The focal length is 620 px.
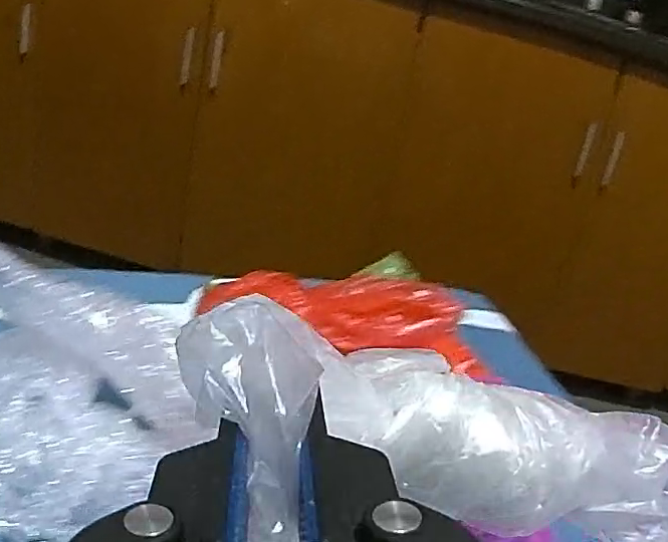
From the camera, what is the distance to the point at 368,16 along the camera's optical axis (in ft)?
3.362

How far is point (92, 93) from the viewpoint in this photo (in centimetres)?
114.8

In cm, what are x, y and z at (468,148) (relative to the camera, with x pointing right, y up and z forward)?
(24.9, 22.3, 110.6)

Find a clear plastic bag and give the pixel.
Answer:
(488, 445)

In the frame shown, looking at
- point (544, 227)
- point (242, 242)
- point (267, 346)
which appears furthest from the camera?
point (242, 242)

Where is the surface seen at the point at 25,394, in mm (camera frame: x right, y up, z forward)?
(-142, -59, 258)

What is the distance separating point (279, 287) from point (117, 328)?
98 mm

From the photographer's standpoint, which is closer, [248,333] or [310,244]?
[248,333]

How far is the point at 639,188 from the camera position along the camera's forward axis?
108.7 centimetres

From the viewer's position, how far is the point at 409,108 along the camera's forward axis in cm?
108.9

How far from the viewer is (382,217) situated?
3.896 feet

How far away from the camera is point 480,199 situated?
1.145 metres

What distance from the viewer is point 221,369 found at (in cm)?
11.5

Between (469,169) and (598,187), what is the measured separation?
0.840 feet

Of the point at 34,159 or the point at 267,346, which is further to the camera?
the point at 34,159

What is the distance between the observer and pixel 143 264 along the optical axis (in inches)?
52.34

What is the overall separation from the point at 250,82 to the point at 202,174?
0.212 m

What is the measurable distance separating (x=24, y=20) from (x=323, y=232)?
76.9 cm
